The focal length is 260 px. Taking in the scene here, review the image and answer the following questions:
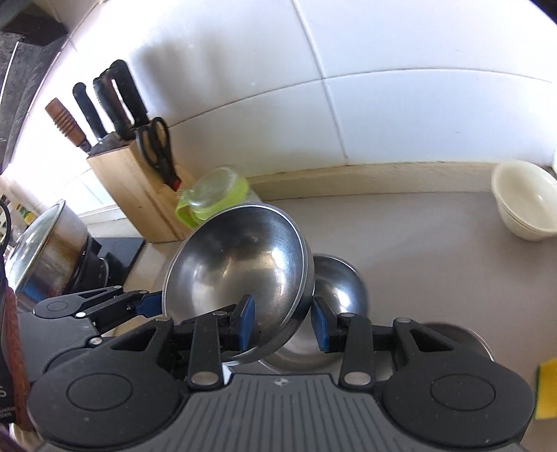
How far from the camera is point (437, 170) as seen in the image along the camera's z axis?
0.28 metres

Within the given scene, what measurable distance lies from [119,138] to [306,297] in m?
0.31

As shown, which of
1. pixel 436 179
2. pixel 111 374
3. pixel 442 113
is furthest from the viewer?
pixel 436 179

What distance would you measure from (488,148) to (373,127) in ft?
0.51

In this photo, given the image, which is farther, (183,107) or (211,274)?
(183,107)

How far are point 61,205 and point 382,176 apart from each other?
55.4cm

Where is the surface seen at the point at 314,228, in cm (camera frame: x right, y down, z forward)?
(4.3, -1.6, 33.8)

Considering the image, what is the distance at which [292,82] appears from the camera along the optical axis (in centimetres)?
25.4

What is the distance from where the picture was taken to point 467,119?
0.715 ft

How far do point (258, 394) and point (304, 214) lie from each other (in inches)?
12.59

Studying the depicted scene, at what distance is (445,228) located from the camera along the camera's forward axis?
0.26 metres

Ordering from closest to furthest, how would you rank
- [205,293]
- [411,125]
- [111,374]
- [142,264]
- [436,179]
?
[111,374] → [205,293] → [411,125] → [436,179] → [142,264]

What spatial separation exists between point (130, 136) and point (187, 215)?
0.14 meters

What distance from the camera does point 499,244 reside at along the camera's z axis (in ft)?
0.72

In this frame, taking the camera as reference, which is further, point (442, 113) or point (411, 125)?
point (411, 125)

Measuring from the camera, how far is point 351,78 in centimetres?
23.2

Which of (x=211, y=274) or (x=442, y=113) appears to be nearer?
(x=211, y=274)

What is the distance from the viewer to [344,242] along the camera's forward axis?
306mm

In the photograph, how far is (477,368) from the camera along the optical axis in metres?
0.05

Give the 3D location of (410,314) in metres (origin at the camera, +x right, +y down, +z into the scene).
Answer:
(0.125, 0.071, 0.223)

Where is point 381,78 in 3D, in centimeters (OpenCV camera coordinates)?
(10.6, -17.2, 22.1)

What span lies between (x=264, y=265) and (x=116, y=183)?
0.30m

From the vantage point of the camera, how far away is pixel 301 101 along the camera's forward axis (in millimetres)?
273
